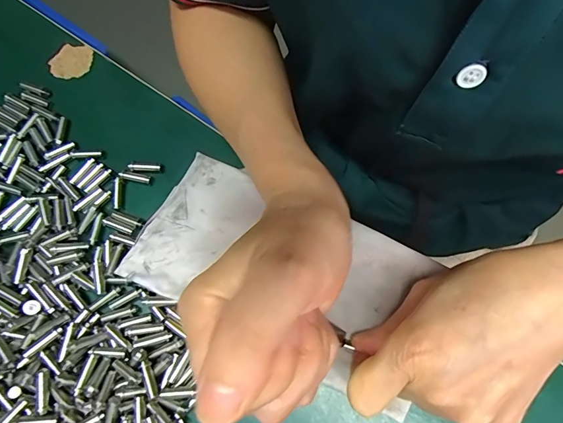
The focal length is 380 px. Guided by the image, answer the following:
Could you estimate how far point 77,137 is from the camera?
26.2cm

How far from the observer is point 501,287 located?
16.3cm

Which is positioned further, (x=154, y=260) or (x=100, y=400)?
(x=154, y=260)

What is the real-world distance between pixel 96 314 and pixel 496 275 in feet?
0.706

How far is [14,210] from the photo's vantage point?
0.250 m

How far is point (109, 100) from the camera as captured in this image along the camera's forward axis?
10.66 inches

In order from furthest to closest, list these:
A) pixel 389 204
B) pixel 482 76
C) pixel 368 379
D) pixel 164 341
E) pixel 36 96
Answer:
pixel 389 204, pixel 36 96, pixel 164 341, pixel 368 379, pixel 482 76

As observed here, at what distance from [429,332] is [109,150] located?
223 mm

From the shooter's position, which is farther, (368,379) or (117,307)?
(117,307)

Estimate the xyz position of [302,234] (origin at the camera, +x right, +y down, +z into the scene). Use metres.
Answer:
(0.008, 0.008, 0.141)

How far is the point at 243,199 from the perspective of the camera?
0.243m

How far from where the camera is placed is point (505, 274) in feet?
0.546

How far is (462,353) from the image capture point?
0.158m

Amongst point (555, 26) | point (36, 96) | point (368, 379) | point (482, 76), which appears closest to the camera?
point (555, 26)

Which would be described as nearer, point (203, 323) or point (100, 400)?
point (203, 323)

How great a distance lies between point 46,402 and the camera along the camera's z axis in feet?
0.662

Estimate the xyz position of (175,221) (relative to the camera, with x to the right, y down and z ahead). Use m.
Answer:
(-0.065, 0.006, 0.238)

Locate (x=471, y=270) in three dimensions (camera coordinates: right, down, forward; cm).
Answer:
(8.8, 2.7, 17.5)

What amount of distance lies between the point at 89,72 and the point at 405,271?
0.845 feet

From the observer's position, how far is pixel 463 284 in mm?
170

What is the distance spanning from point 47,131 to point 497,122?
0.897 ft

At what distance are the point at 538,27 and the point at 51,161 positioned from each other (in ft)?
0.893

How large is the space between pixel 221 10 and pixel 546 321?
254 mm
